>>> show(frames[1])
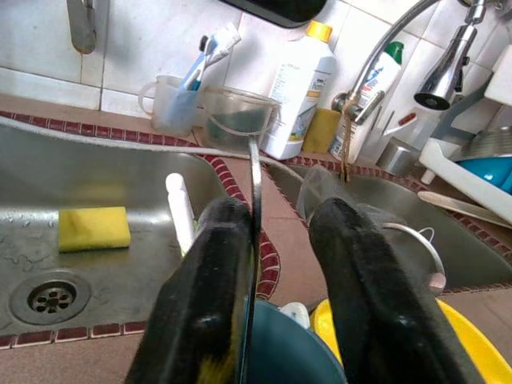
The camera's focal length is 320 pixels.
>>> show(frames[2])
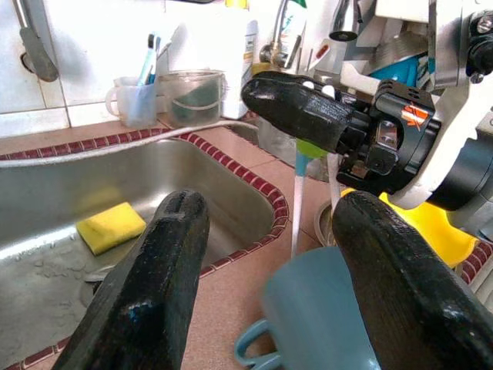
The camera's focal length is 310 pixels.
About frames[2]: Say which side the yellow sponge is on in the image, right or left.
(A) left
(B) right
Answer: (A) left
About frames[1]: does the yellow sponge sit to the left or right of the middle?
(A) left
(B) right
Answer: (A) left
